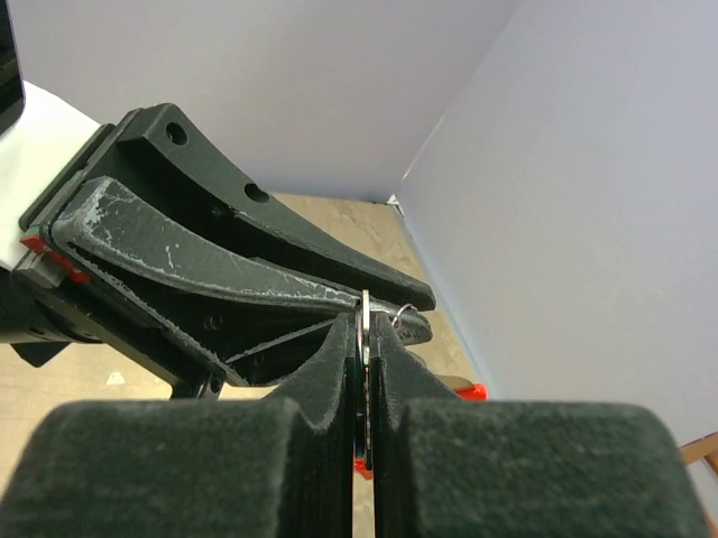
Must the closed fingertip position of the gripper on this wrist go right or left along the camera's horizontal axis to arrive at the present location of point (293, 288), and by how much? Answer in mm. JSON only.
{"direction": "left", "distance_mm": 23}

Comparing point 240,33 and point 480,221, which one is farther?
point 480,221

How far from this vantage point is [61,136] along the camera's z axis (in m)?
0.136

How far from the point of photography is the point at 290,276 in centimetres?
15.1

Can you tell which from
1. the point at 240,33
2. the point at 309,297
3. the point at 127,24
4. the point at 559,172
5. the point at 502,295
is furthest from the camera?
the point at 502,295

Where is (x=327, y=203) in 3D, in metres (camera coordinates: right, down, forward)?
(-0.077, -0.139, 0.857)

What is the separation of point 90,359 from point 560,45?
0.768 m

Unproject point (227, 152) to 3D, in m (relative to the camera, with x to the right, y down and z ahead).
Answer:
(-0.240, -0.210, 0.756)

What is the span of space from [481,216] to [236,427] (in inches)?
30.94

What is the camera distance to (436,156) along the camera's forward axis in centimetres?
87.7

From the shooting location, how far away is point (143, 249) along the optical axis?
12.4 cm

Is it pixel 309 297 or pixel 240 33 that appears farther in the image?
pixel 240 33

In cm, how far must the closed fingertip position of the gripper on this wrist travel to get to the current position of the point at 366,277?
2.2

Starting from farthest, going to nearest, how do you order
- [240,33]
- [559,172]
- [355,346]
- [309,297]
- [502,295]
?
[502,295] → [559,172] → [240,33] → [309,297] → [355,346]

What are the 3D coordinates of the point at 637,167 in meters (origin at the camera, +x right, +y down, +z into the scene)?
(0.351, -0.139, 0.564)

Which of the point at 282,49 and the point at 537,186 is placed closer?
the point at 282,49

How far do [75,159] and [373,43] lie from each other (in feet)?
2.132

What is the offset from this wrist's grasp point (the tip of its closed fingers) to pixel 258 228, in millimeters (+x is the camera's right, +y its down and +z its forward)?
(-37, -32, 5)

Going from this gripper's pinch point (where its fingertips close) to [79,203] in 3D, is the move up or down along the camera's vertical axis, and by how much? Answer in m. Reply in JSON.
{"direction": "up", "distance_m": 0.035}

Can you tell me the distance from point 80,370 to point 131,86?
39.4 centimetres

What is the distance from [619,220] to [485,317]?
27.2cm

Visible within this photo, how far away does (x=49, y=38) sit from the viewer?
0.537 m

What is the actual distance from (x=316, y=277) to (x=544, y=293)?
1.931 feet

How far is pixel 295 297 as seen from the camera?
14.7 cm

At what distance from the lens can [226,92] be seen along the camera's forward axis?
26.39 inches

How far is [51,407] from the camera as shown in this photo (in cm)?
44.7

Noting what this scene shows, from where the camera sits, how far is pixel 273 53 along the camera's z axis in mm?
648
